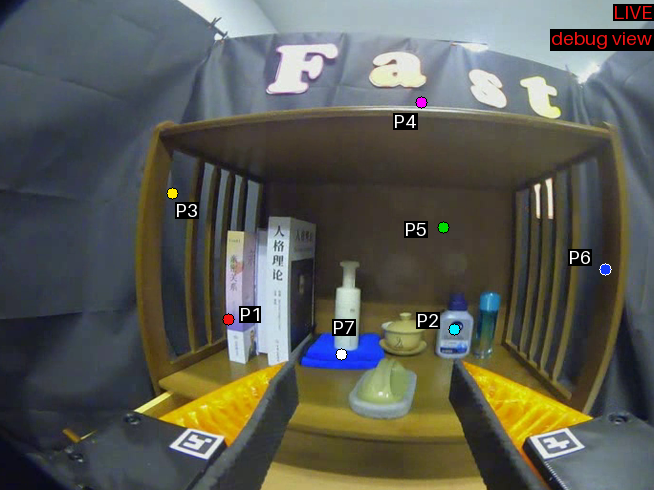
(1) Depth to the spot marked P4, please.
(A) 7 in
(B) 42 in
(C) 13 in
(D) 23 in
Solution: B
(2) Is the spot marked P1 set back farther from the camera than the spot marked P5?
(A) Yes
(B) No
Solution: B
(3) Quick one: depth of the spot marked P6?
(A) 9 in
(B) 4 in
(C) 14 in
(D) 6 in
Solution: A
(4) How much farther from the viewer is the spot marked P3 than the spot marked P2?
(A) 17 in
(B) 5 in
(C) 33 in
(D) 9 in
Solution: A
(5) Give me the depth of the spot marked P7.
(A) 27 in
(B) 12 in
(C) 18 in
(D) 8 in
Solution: C
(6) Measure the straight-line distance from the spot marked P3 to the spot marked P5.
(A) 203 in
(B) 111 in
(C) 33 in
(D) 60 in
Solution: C
